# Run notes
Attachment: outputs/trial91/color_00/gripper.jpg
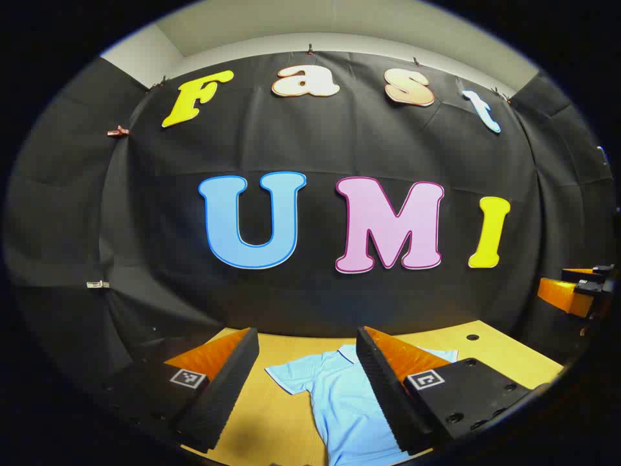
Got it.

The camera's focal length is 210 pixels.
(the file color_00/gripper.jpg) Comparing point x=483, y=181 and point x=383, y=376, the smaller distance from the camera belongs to point x=383, y=376.
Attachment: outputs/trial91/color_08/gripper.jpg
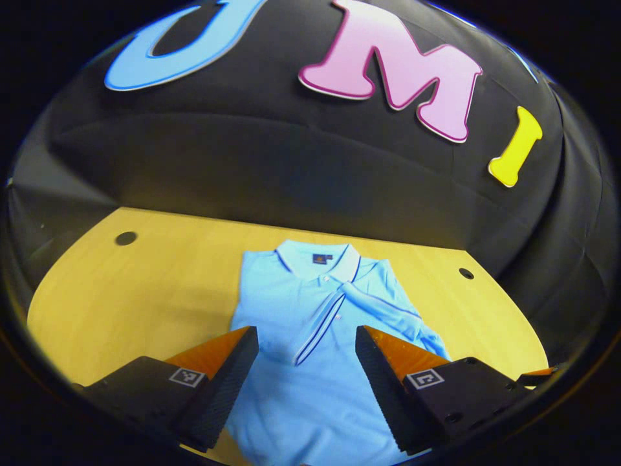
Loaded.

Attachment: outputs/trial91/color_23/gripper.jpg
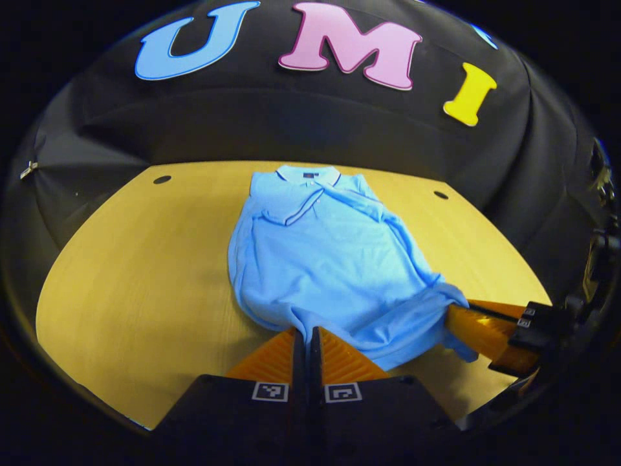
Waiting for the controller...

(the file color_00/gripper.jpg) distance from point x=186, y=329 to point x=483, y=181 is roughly 1.297 m
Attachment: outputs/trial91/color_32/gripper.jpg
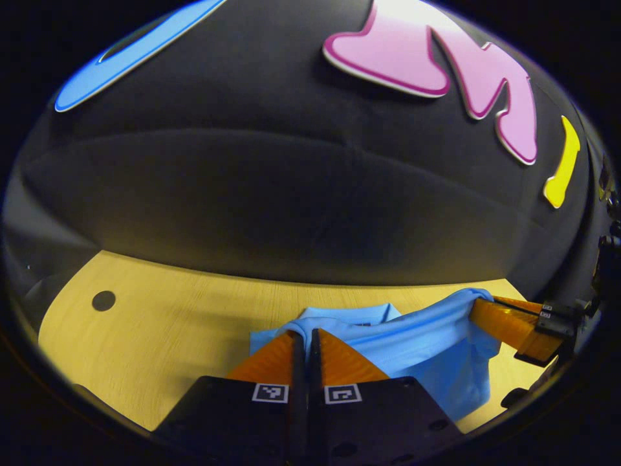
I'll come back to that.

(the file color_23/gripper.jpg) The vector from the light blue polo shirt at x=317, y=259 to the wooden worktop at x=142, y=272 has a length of 0.259 m.
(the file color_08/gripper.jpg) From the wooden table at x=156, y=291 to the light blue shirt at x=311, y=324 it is 0.226 m.
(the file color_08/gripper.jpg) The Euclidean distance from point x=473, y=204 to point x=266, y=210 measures 0.529 m.
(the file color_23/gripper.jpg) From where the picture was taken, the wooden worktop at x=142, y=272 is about 0.225 m away.
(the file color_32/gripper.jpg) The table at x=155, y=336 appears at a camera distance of 0.177 m.
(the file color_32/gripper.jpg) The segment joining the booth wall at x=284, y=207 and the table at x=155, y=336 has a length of 0.248 m.
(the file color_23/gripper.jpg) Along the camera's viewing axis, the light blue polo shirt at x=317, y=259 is 0.277 m out.
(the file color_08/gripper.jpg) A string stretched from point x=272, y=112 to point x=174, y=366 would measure 0.339 m.
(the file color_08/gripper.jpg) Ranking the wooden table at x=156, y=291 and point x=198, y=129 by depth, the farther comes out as point x=198, y=129.
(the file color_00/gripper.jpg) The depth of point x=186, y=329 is 0.629 m.
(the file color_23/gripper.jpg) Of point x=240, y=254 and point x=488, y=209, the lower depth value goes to point x=240, y=254.
